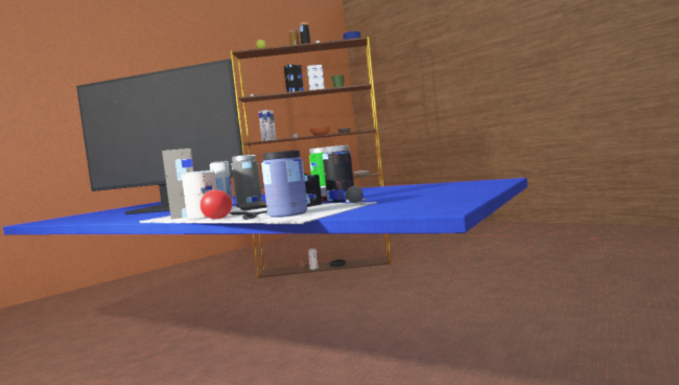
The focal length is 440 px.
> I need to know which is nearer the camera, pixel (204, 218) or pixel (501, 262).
pixel (204, 218)
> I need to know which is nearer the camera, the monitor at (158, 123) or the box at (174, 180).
box
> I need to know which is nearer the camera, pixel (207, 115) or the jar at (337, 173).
jar at (337, 173)
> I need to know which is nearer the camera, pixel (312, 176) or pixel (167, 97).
pixel (312, 176)
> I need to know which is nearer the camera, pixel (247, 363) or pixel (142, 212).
pixel (142, 212)
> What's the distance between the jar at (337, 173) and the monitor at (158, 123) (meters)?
0.7
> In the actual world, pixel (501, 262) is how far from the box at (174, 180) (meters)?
2.1
